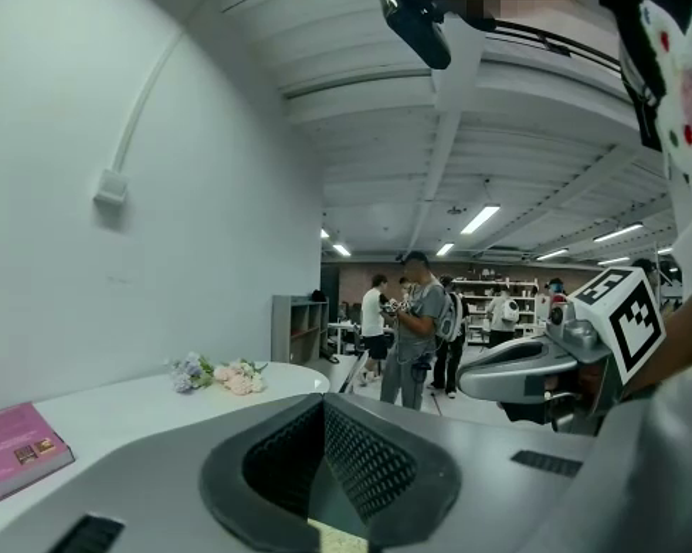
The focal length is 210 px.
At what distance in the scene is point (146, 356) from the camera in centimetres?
50.4

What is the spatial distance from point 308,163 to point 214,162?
127.9 cm

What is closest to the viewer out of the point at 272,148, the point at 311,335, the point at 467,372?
the point at 467,372

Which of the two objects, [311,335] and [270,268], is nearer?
[270,268]

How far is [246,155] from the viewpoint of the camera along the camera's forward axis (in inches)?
39.79

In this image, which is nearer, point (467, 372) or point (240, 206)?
point (467, 372)

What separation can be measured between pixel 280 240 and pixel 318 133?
140.3cm

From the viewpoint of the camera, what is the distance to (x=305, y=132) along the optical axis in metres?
1.830

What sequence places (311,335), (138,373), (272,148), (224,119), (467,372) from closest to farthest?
(467,372) < (138,373) < (224,119) < (272,148) < (311,335)

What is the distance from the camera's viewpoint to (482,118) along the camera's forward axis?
1.643 meters

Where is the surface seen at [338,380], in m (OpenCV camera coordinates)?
(-0.050, 0.784, 1.498)

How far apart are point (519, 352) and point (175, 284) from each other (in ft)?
3.028

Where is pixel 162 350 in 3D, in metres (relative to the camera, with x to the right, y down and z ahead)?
(-0.640, 0.257, 0.567)

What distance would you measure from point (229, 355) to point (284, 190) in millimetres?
1163

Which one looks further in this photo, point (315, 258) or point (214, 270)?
point (315, 258)

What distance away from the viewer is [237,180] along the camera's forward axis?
3.172 ft

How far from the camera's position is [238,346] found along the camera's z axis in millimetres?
1002

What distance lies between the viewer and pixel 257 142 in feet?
3.628

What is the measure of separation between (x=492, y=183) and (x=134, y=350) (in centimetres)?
381.5

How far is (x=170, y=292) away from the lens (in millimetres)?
621

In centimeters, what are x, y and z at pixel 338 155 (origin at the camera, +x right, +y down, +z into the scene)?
(-7.3, -145.2, 238.5)

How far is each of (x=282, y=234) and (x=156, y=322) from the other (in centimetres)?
103.6

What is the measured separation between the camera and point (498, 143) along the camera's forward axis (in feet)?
6.271
